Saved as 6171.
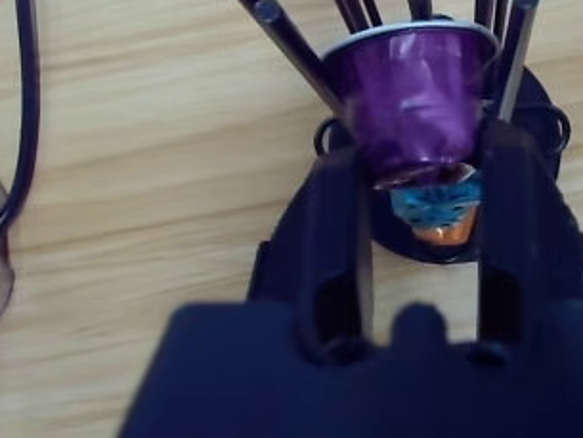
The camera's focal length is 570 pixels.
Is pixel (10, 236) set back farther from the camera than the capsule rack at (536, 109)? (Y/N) Y
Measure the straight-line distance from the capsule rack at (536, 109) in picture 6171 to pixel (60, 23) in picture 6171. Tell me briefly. Somewhere around 9.8 inches.
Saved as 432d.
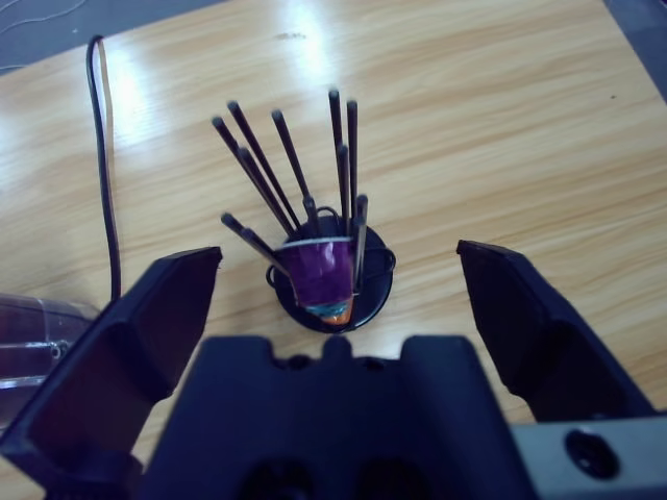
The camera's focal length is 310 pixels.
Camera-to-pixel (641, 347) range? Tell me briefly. Close to 10.5 inches.
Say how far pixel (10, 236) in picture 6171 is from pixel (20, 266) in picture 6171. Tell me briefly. Close to 0.6 inches.
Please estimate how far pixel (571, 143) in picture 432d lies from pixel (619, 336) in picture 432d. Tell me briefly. Straight line: 7.5 inches.
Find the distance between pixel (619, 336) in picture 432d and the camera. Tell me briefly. That's 10.6 inches.
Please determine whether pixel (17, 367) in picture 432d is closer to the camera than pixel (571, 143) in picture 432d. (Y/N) Y
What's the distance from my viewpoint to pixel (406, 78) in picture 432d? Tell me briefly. Estimated at 13.0 inches.
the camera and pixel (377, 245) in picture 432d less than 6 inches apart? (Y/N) N
